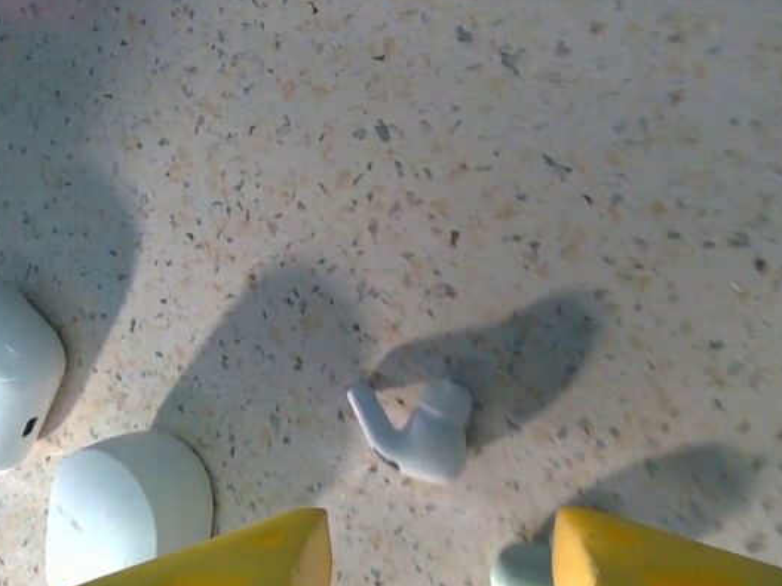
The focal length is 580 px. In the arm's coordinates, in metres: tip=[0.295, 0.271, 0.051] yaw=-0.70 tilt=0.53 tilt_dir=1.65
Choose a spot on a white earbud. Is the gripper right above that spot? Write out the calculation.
White earbud: pixel (417, 428)
Where the gripper would land: (508, 462)
Offset right in the image: about -0.015 m
Offset up in the image: about 0.011 m
Image right, in the arm's axes = (cos(yaw), sin(yaw)) = (cos(-0.70), sin(-0.70)) = (0.765, -0.644)
Image up, in the arm's axes = (-sin(yaw), cos(yaw)) = (0.644, 0.765)
Move = offset right * image right + offset up * image up = -0.015 * (0.765, -0.644) + 0.011 * (0.644, 0.765) = (-0.004, 0.018) m
Target = tip + move = (0.295, 0.271) + (-0.004, 0.018) = (0.291, 0.289) m
Distance to move = sqrt((-0.004)^2 + 0.018^2) = 0.018 m
Lined up (within 0.02 m)? 0.018 < 0.02, so yes
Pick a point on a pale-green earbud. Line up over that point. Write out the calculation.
Pale-green earbud: pixel (523, 585)
Where the gripper would land: (508, 462)
Offset right in the image: about 0.004 m
Offset up in the image: about -0.027 m
Image right, in the arm's axes = (cos(yaw), sin(yaw)) = (cos(-0.70), sin(-0.70)) = (0.765, -0.644)
Image up, in the arm's axes = (-sin(yaw), cos(yaw)) = (0.644, 0.765)
Move = offset right * image right + offset up * image up = 0.004 * (0.765, -0.644) + (-0.027) * (0.644, 0.765) = (-0.014, -0.023) m
Target = tip + move = (0.295, 0.271) + (-0.014, -0.023) = (0.281, 0.248) m
Distance to move = sqrt((-0.014)^2 + (-0.023)^2) = 0.027 m
Already lined up (within 0.02 m)? 0.027 >= 0.02, so no
